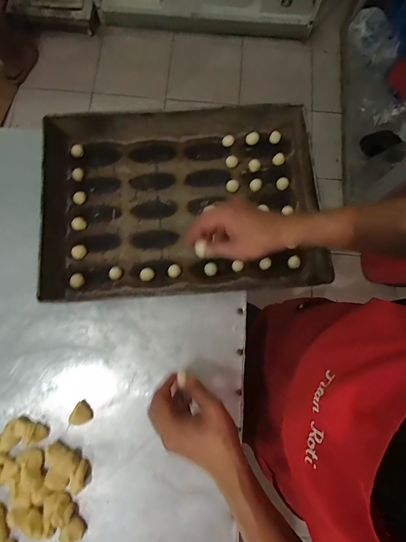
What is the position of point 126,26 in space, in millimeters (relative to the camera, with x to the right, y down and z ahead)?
(-430, -1373, 1711)

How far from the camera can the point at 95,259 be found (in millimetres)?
581

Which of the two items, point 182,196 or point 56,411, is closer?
point 56,411

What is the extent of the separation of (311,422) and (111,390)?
0.34m

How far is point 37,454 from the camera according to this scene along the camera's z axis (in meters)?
0.51

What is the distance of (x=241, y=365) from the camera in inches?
21.69

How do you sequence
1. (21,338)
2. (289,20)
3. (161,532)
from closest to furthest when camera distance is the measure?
(161,532) → (21,338) → (289,20)

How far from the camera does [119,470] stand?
0.51 meters

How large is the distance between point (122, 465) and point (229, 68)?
2.12 meters

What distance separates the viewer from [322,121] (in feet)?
5.37

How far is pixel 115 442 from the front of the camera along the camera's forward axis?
1.685ft

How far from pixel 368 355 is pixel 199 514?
0.42m

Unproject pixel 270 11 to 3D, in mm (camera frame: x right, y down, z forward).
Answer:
(354, -1371, 1605)

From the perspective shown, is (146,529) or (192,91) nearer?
(146,529)

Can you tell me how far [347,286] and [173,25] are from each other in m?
1.71

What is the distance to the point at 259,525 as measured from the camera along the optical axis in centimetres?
34.1

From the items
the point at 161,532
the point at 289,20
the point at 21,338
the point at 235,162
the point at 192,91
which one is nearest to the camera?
the point at 161,532

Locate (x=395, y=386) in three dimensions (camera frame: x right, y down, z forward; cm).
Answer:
(14.2, 8.5, 22.4)

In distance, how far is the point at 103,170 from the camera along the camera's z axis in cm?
62.9

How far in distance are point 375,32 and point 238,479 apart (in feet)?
6.48

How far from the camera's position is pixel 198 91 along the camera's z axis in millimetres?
1998

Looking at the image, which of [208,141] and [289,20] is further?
[289,20]

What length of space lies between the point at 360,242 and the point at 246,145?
0.34 metres
